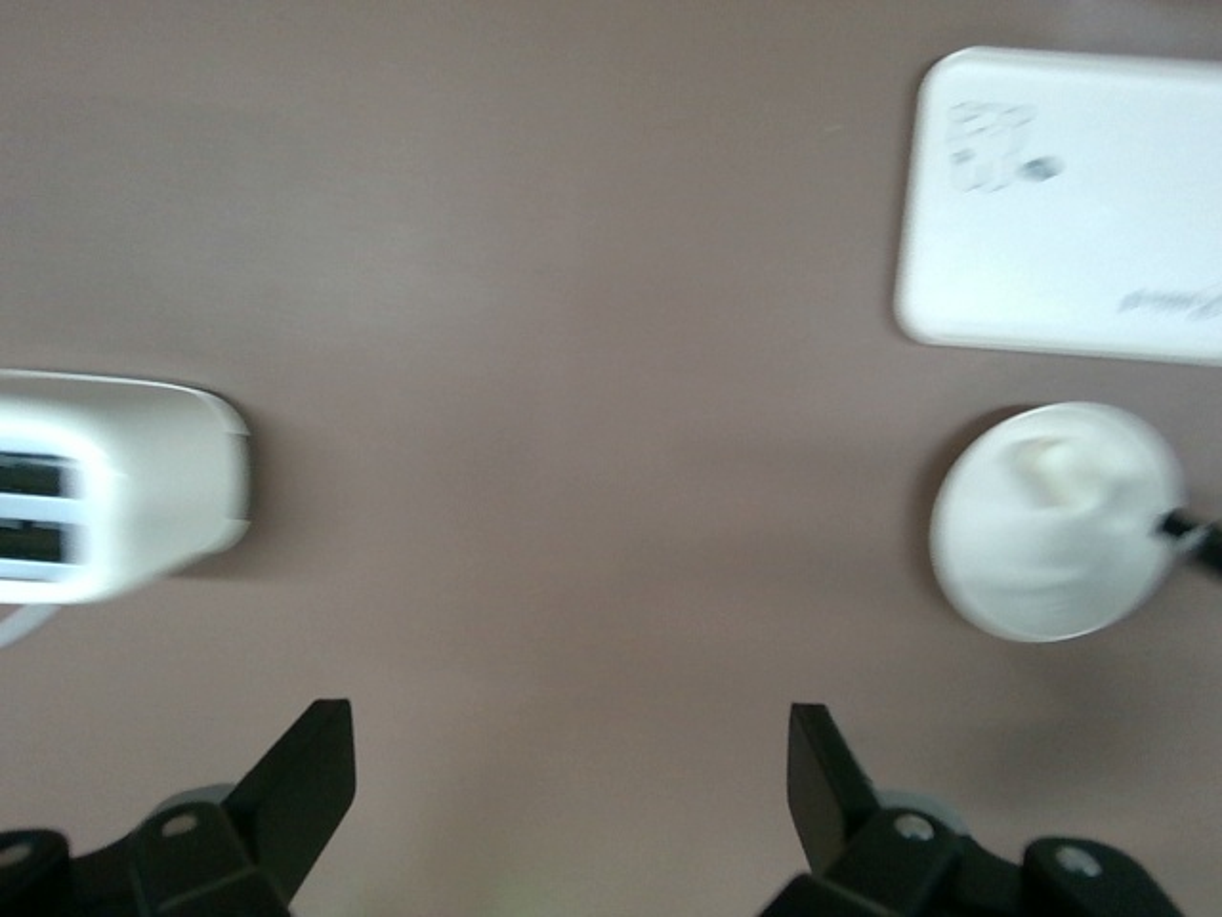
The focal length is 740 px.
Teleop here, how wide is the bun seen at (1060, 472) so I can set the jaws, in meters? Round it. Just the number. 0.22
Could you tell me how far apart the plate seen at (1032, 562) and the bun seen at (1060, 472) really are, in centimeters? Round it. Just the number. 8
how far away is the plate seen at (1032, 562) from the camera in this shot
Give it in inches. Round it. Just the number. 24
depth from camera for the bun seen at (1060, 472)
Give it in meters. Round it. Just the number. 0.61
